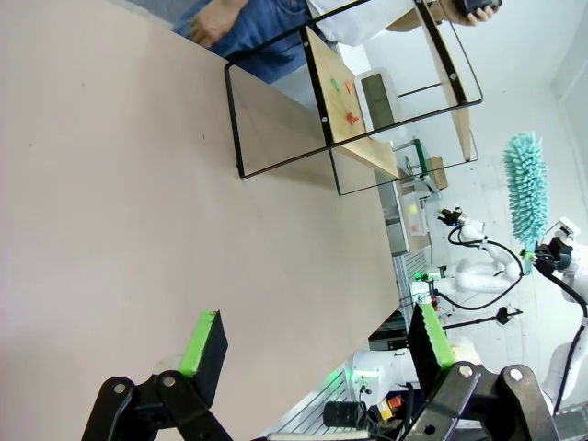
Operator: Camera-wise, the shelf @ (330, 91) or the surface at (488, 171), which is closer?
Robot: Of the two, the shelf @ (330, 91) and the surface at (488, 171), the one nearest the camera is the shelf @ (330, 91).
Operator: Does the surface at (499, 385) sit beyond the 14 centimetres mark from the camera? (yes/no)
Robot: No.
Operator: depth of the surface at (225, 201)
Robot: Seen from the camera, the surface at (225, 201) lies at a depth of 46.7 centimetres.
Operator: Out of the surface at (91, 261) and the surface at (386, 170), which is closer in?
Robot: Of the two, the surface at (91, 261) and the surface at (386, 170), the one nearest the camera is the surface at (91, 261).
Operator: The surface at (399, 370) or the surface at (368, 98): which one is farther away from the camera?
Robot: Of the surface at (399, 370) and the surface at (368, 98), the one farther from the camera is the surface at (399, 370).
